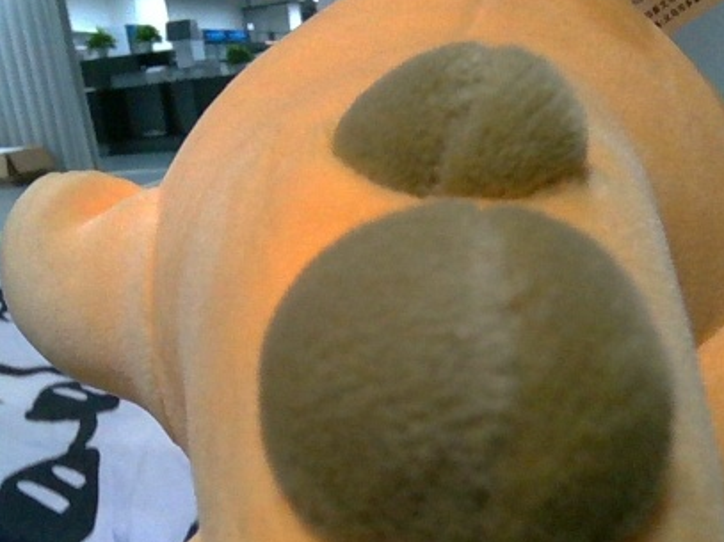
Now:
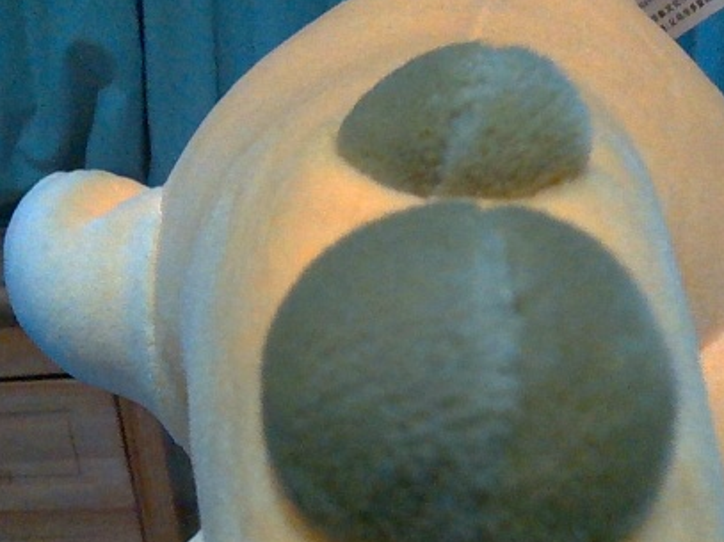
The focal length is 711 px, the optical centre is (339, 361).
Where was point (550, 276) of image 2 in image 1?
moved
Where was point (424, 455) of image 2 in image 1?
moved
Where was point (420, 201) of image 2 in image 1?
moved
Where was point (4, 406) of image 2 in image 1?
hidden
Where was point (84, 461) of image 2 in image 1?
hidden
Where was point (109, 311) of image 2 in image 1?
moved
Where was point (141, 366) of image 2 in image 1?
moved
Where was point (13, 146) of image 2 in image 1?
hidden
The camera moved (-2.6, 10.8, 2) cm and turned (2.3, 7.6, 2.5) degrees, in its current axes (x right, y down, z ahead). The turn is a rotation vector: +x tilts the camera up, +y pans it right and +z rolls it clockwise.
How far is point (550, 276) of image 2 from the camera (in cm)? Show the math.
Match in image 1: it moved, so can't triangulate
Estimated depth ≈ 5.3 cm
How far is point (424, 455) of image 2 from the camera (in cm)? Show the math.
Match in image 1: it moved, so can't triangulate
Estimated depth ≈ 4.8 cm
